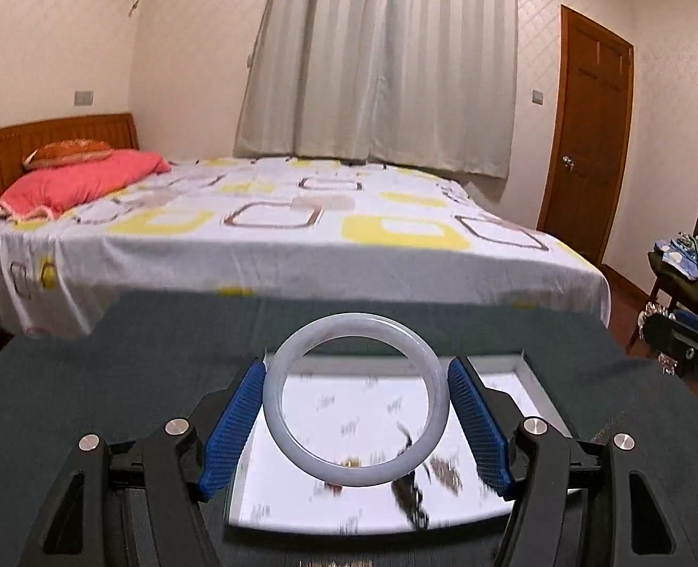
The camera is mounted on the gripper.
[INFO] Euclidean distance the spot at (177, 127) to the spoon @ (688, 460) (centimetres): Not in this picture
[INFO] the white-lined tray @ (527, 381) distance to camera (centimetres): 35.6
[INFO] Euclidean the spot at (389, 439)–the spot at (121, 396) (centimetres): 30.5
